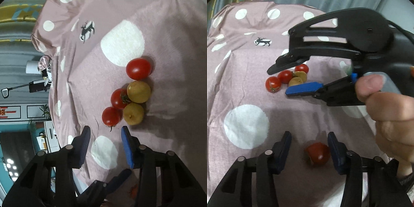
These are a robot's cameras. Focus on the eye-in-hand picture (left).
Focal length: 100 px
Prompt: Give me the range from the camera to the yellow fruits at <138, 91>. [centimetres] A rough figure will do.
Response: Looks like 10 cm.

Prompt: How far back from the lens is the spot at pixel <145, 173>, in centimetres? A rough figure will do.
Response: The spot at pixel <145, 173> sits about 5 cm away.

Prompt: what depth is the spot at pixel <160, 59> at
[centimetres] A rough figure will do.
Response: It's roughly 9 cm from the lens.

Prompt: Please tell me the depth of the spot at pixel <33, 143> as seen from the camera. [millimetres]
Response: Its depth is about 1624 mm.

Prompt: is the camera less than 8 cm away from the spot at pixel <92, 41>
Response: No.

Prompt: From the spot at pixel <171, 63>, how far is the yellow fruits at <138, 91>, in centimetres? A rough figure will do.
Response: Roughly 5 cm.

